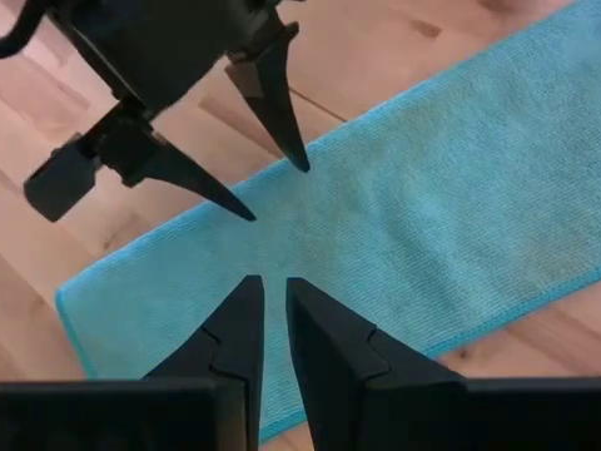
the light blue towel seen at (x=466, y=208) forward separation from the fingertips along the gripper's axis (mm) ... 128
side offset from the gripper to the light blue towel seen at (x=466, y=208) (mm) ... 117 right
